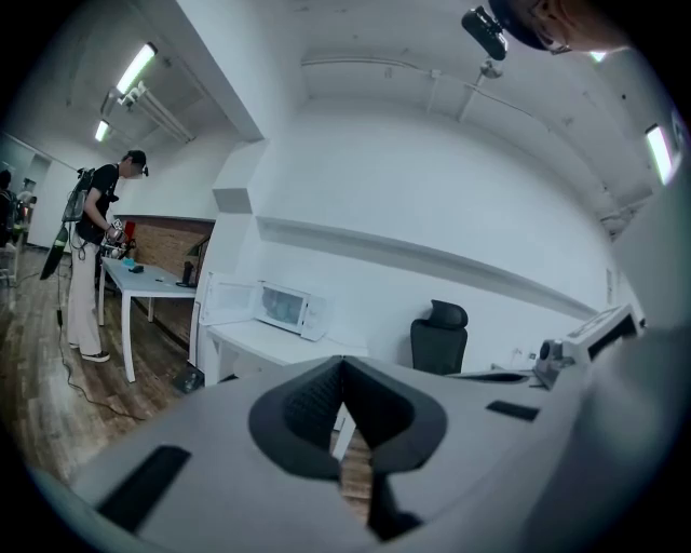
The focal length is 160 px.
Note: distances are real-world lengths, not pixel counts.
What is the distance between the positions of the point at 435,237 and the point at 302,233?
997 mm

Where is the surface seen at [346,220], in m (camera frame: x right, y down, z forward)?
(0.002, -0.379, 1.077)

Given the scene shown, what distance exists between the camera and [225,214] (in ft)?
3.838

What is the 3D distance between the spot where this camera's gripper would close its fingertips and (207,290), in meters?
0.788

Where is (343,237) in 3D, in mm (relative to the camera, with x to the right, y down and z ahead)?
(-14, -306, 1243)

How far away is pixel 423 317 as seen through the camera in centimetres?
112.5

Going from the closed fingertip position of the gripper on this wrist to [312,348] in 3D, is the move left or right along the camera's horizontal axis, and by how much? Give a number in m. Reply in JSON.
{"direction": "left", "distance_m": 0.178}

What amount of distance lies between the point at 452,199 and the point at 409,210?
376mm

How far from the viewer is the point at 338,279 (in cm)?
120.8

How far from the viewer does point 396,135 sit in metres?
1.120

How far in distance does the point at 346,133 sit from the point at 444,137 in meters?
0.902

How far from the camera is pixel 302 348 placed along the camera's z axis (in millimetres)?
755

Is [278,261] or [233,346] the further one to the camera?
[278,261]

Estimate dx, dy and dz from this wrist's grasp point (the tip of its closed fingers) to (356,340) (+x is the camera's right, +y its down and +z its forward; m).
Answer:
(0.074, 0.418, 1.032)

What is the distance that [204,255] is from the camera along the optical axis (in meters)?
1.286

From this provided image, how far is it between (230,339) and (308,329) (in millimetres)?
396

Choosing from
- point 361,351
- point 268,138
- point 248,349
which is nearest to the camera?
point 248,349

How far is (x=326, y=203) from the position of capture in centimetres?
110.6

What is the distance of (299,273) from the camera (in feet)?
4.054

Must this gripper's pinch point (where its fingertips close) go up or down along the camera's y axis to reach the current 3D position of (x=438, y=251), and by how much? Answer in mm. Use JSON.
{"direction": "up", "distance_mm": 229}

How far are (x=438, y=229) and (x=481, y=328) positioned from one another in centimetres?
88.2

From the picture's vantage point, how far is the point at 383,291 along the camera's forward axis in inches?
46.15

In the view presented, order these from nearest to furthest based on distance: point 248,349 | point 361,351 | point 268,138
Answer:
point 248,349 → point 361,351 → point 268,138

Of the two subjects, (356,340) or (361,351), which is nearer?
(361,351)

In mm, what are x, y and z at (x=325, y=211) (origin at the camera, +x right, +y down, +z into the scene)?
(-142, -462, 1099)

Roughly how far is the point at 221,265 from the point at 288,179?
86.9 centimetres
